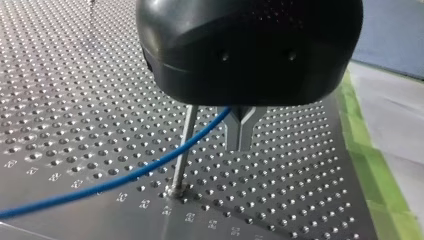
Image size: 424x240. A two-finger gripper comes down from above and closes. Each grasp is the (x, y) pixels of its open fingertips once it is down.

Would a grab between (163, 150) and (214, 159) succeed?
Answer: Yes

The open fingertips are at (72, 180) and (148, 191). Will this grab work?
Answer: No

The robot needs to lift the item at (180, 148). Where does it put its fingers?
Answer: [[128, 125], [240, 164]]

